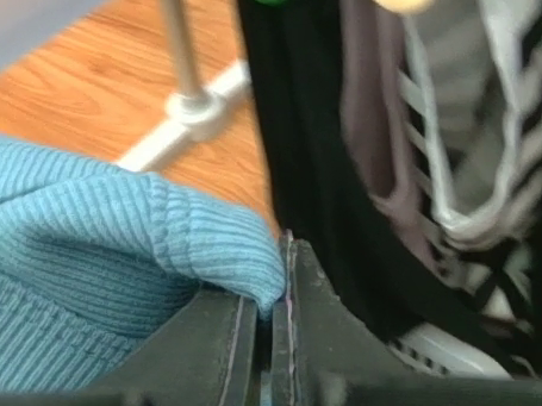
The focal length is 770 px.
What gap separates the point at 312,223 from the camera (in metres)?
0.385

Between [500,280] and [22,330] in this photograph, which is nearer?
[22,330]

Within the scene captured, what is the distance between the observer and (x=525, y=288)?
453mm

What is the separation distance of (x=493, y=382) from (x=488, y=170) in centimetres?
30.8

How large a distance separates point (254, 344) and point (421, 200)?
12.40 inches

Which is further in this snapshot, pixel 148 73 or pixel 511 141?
pixel 148 73

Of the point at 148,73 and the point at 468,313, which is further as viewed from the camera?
the point at 148,73

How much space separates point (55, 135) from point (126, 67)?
12.8cm

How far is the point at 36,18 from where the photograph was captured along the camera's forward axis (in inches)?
38.99

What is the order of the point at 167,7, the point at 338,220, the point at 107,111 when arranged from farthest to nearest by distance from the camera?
the point at 107,111
the point at 167,7
the point at 338,220

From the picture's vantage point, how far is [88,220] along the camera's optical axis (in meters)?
0.119

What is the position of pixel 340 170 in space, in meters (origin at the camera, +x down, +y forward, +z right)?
(-0.015, 0.359, 0.032)

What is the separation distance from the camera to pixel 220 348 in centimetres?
9.2

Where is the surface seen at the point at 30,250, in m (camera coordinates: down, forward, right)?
(0.008, 0.125, -0.039)

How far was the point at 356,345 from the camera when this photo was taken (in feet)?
0.303

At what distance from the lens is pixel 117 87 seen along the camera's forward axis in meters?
0.862

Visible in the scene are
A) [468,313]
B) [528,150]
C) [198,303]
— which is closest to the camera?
[198,303]

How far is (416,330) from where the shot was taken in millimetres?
459

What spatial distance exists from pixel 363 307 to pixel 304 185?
84 mm

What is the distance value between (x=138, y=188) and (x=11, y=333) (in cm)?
3.5

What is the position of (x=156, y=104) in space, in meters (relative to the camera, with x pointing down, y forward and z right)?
(-0.108, 0.831, -0.124)

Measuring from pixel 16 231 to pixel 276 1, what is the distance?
0.197 metres

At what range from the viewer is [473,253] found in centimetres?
45.5
